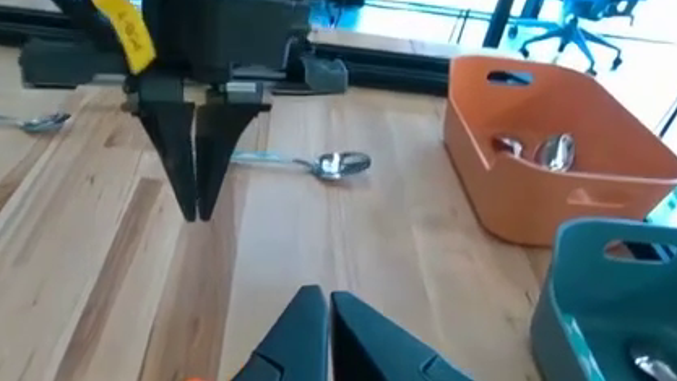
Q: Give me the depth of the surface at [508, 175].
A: ~0.395m.
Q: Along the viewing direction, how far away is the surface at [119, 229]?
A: ~0.368m.
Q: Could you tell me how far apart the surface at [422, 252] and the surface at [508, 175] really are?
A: ~0.083m.
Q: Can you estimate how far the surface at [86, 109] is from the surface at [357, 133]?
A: ~0.265m.
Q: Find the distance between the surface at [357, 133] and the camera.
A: ~0.536m.
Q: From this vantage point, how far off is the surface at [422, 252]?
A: ~0.406m.
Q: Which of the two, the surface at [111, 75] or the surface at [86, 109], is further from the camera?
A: The surface at [86, 109].
